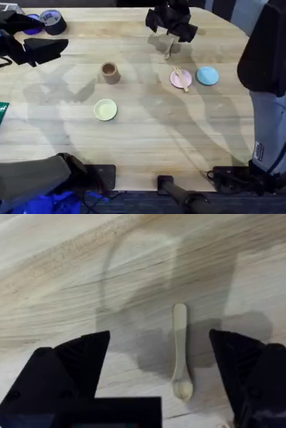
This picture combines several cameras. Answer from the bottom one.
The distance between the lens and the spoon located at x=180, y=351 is 23 cm.
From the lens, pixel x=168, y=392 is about 25 cm away.
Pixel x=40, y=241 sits 25 cm from the camera.
